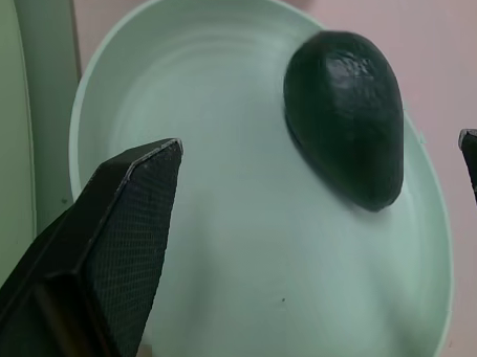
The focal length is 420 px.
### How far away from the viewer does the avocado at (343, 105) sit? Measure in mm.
175 mm

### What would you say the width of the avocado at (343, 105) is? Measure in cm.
5.3 cm

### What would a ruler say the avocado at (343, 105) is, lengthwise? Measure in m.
0.075 m

